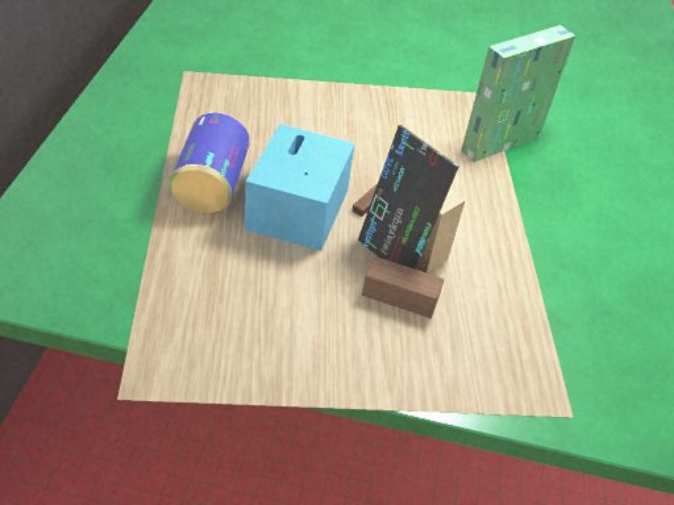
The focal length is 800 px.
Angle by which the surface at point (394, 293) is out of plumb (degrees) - 1 degree
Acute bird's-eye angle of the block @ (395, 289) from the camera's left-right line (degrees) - 20 degrees
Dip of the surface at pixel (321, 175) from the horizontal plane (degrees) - 0 degrees
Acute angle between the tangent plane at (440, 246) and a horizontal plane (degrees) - 89 degrees
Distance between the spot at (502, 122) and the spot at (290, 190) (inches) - 12.9 inches
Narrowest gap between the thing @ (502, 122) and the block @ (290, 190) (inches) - 7.2 inches
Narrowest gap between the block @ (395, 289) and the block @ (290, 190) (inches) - 2.6 inches
